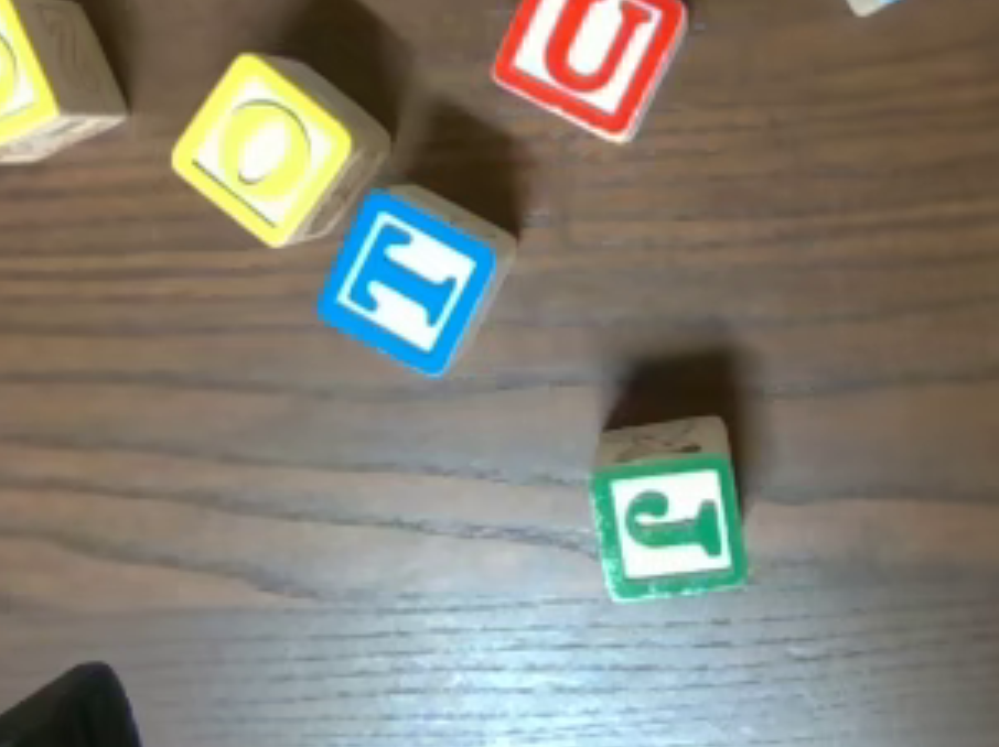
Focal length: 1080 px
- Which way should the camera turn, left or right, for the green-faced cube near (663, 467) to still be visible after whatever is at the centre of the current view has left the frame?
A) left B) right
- B
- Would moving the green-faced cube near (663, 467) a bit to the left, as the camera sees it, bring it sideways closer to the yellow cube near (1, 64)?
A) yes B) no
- A
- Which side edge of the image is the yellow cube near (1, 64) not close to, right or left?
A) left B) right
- B
